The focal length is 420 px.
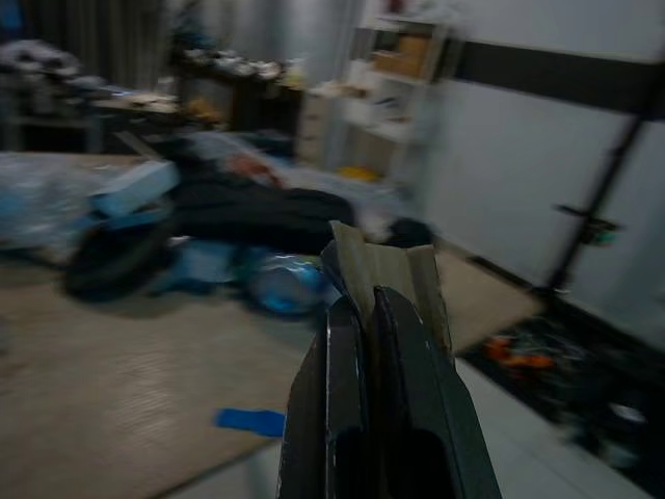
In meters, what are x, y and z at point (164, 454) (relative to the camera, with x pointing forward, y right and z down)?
(0.247, -0.098, 0.123)

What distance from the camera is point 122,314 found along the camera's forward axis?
1.159ft

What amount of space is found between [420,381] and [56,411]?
0.273 m

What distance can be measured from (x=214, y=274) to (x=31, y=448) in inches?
7.64

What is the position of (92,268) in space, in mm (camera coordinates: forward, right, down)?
(377, -213, 23)

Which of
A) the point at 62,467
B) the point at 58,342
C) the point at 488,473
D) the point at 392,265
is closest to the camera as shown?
the point at 488,473

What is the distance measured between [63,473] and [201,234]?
0.240 m

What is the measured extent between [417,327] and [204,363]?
0.900 feet

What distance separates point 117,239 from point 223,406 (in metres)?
0.209

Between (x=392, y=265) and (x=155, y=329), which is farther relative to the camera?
(x=155, y=329)

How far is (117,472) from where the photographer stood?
0.232 metres

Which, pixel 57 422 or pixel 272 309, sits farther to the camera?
pixel 272 309

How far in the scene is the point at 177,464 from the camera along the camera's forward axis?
24.3 cm

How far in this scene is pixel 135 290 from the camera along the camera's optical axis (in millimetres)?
381

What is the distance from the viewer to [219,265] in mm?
409

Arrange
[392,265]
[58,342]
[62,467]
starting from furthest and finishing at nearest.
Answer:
1. [58,342]
2. [62,467]
3. [392,265]

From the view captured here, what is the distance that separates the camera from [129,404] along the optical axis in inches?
10.76

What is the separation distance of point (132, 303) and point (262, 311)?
0.112 meters

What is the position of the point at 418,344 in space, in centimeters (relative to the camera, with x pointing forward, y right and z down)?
(7.9, 1.6, 1.9)

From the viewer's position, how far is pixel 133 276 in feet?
1.268

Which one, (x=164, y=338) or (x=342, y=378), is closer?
(x=342, y=378)

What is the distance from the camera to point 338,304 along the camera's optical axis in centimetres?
9.8

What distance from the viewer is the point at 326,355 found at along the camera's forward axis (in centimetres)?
8.0
